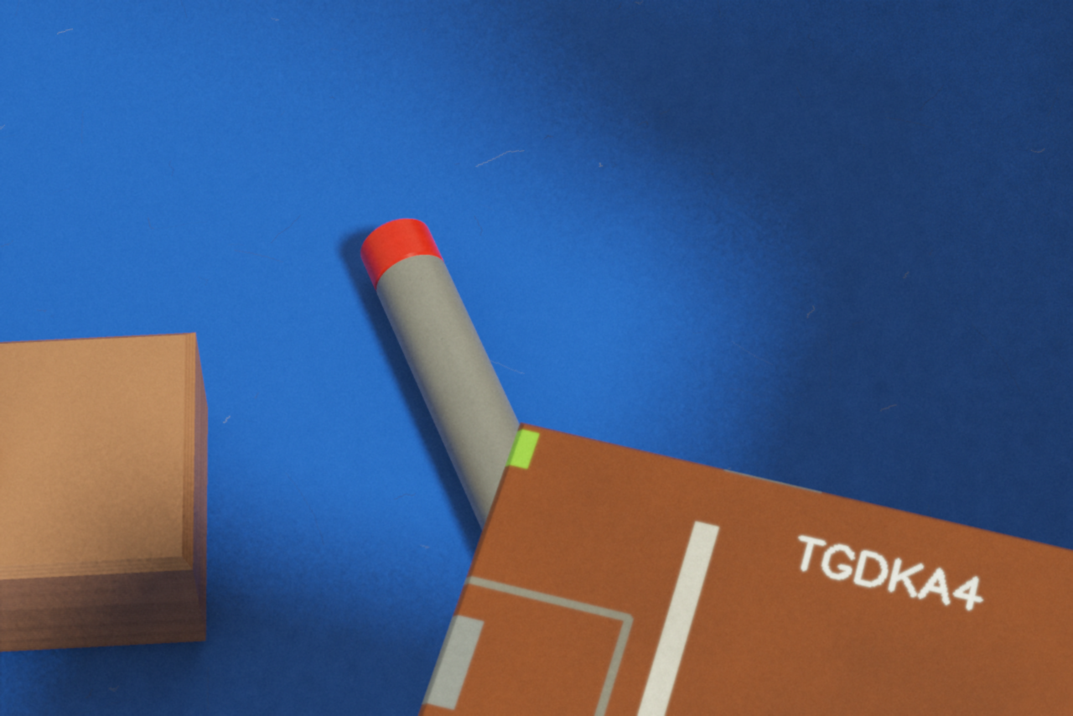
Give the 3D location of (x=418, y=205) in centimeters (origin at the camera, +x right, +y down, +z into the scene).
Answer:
(-2.7, -3.5, 65.6)

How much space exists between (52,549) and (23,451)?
0.081ft

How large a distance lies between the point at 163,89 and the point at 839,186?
0.524 ft

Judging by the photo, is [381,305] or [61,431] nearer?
[61,431]

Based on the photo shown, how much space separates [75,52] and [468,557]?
17.0 cm

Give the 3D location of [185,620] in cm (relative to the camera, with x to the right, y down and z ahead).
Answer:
(-7.0, 5.3, 57.9)

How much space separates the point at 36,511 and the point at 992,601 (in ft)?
0.774

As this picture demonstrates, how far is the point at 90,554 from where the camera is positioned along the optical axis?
1.850ft

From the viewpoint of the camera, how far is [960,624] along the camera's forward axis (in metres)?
0.396

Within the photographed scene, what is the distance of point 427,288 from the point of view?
0.621 metres

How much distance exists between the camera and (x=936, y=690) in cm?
39.0

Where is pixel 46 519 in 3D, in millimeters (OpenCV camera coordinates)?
(-97, 32, 569)

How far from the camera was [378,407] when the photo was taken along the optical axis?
2.043ft

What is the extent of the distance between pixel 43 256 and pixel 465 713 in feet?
0.943

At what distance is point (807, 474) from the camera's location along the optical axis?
61.2cm

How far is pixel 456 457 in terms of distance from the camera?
0.602 metres

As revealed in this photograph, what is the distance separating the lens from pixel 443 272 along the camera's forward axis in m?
0.627

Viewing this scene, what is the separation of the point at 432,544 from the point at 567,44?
0.144 meters

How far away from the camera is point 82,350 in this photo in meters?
0.593

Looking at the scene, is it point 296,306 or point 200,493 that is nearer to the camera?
point 200,493
